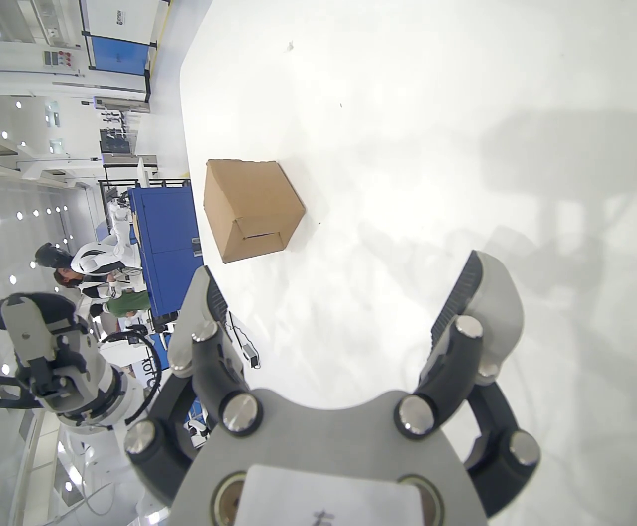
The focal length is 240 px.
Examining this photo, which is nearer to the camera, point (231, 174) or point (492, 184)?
point (492, 184)

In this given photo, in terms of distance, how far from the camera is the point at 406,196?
173 mm

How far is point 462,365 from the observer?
68mm

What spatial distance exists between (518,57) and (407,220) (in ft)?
0.343

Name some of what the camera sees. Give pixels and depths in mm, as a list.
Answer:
- carton (251, 209): 229 mm
- table (398, 99): 164 mm

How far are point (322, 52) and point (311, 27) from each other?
0.032 metres

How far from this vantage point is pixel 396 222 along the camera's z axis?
0.600ft

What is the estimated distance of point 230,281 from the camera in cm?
51.5

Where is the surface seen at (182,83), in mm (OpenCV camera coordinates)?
(-359, -423, 561)

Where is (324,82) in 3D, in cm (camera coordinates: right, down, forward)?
(-0.2, -15.6, 21.4)

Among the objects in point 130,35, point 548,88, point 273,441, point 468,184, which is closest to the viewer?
point 273,441

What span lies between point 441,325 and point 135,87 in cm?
632.7

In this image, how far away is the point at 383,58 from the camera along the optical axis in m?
0.166

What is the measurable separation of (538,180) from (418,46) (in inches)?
4.40

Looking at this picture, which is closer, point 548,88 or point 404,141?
point 548,88

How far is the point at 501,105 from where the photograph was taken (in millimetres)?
122

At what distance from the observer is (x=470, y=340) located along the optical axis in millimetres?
72

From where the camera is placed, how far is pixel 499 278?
8.3 centimetres
